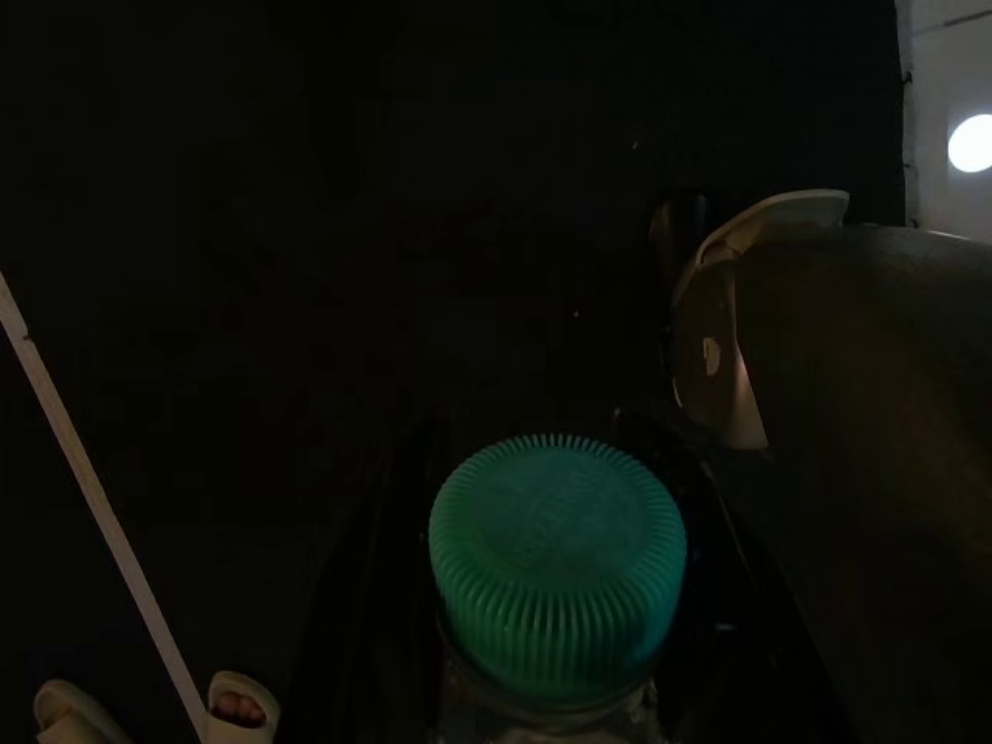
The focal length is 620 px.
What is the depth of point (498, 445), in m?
0.078
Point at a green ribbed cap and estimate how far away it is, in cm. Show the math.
Pixel: (560, 535)
Edges: (557, 436), (557, 704)
Size in the image = 704 − 436 = 268 px
True size ≈ 3.1 cm
Depth = focal length × true size / size in the image = 620 × 3.1 / 268 = 7.2 cm
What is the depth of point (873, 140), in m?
0.527
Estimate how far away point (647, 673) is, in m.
0.066
